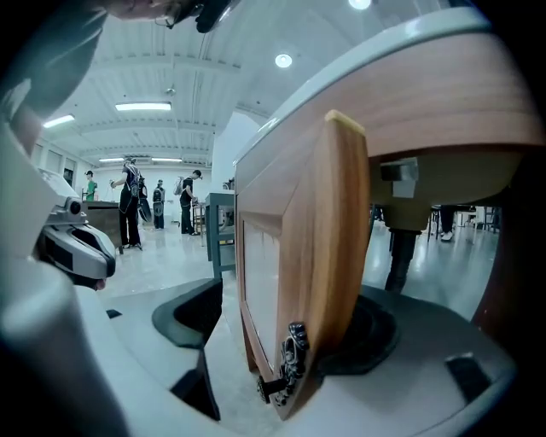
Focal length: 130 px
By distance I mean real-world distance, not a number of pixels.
Euclidean distance point (175,263) to point (195,265) - 0.9 feet
point (294,99) z distance from camera - 0.4 feet
farther from lens, point (175,263) or point (173,281) - point (175,263)
front-most of point (195,265), point (188,109) - point (195,265)
